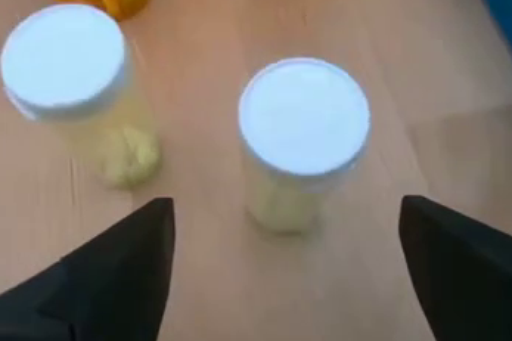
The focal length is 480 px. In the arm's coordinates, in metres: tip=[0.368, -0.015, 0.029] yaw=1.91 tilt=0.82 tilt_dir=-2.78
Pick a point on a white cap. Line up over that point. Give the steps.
White cap: pixel (304, 104)
Going straight down, the gripper lands at: (299, 222)
Offset right in the picture ≈ 0.000 m
Offset up in the picture ≈ 0.017 m
Picture right, in the arm's axes = (cos(yaw), sin(yaw)) = (cos(1.91), sin(1.91)) = (-0.333, 0.943)
Picture up, in the arm's axes = (-sin(yaw), cos(yaw)) = (-0.943, -0.333)
Move = offset right × picture right + offset up × picture up = 0.000 × (-0.333, 0.943) + 0.017 × (-0.943, -0.333) = (-0.016, -0.006) m
New position = tip + move = (0.368, -0.015) + (-0.016, -0.006) = (0.352, -0.021) m
Distance to move = √((-0.016)² + (-0.006)²) = 0.017 m
Lined up before the move (within 0.02 m)? 0.017 < 0.02, so yes
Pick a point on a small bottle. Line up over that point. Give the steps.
Small bottle: pixel (68, 68)
Going straight down, the gripper lands at: (299, 222)
Offset right in the picture ≈ -0.048 m
Offset up in the picture ≈ 0.024 m
Picture right, in the arm's axes = (cos(yaw), sin(yaw)) = (cos(1.91), sin(1.91)) = (-0.333, 0.943)
Picture up, in the arm's axes = (-sin(yaw), cos(yaw)) = (-0.943, -0.333)
Move = offset right × picture right + offset up × picture up = -0.048 × (-0.333, 0.943) + 0.024 × (-0.943, -0.333) = (-0.007, -0.053) m
New position = tip + move = (0.368, -0.015) + (-0.007, -0.053) = (0.361, -0.068) m
Distance to move = √((-0.007)² + (-0.053)²) = 0.053 m
Lined up before the move (within 0.02 m)? 0.053 ≥ 0.02, so no
